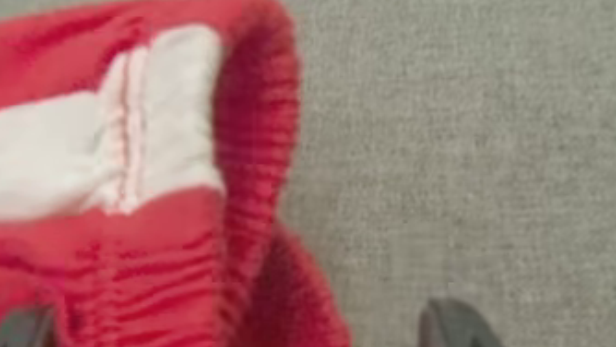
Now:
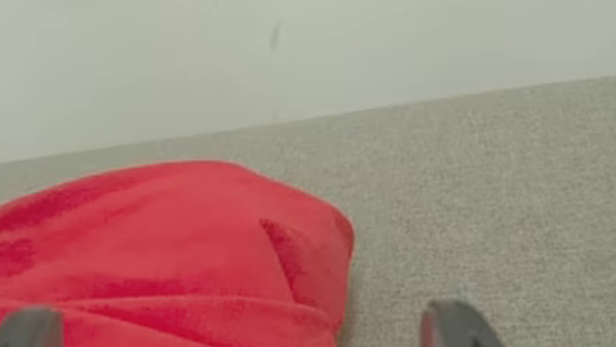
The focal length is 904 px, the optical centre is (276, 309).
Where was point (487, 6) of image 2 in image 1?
out of view
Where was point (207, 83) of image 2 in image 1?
out of view
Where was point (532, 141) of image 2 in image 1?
out of view
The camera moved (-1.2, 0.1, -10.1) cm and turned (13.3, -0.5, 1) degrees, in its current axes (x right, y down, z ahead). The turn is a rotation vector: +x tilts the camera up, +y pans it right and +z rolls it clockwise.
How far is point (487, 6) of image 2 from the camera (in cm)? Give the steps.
Same point in image 1: out of view, so can't triangulate
Depth: about 57.8 cm
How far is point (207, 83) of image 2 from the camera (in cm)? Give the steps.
Same point in image 1: out of view, so can't triangulate
Depth: about 62.7 cm
